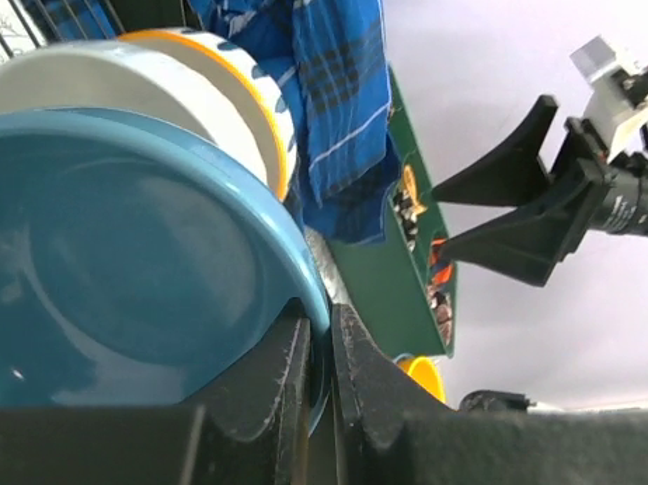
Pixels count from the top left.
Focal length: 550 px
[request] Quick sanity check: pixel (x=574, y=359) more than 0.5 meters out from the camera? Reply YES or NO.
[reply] YES
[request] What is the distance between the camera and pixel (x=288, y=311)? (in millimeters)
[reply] 130 millimeters
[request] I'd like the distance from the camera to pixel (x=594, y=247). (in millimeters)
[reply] 749 millimeters
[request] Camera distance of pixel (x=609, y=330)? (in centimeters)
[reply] 80.3 centimeters
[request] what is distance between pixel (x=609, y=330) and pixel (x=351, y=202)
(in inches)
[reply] 21.1 inches
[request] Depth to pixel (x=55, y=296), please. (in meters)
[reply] 0.160 meters
